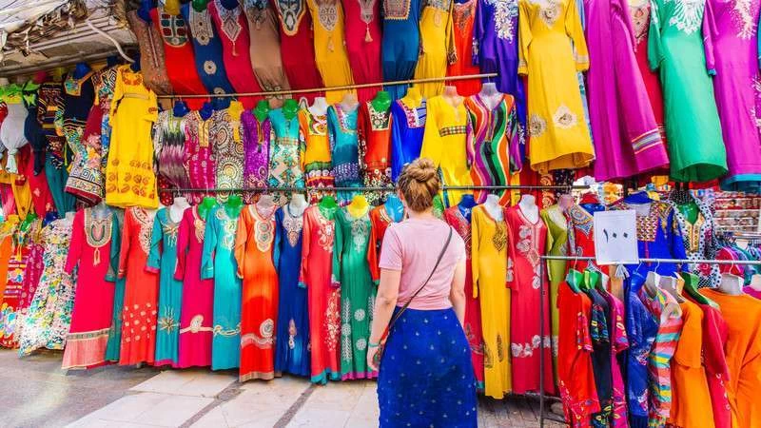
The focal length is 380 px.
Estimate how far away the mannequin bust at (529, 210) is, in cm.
269.1
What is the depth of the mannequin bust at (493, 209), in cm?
270.3
